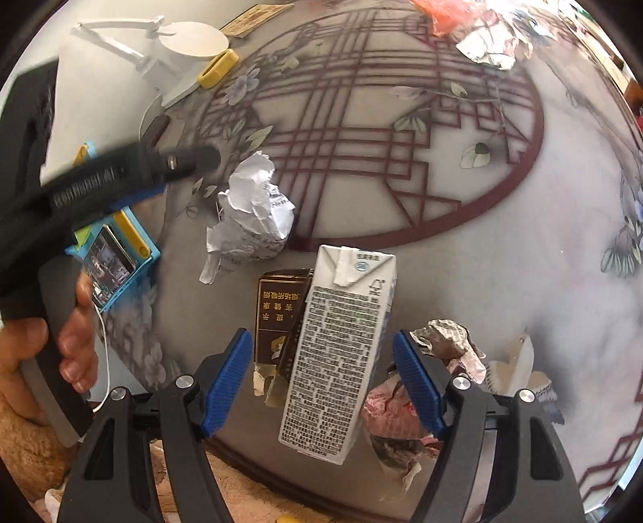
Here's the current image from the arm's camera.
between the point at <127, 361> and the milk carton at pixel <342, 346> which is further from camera point at <127, 361>
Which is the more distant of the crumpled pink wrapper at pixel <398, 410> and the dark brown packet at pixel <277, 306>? dark brown packet
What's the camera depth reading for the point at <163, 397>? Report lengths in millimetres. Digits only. 61
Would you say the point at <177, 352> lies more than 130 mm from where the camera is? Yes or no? yes
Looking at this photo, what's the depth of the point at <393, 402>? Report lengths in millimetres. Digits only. 99
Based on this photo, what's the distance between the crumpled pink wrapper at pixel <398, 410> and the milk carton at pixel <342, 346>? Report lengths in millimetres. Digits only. 41
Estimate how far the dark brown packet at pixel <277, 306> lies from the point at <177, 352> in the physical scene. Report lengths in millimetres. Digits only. 151
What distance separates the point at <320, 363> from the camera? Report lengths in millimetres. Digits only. 111
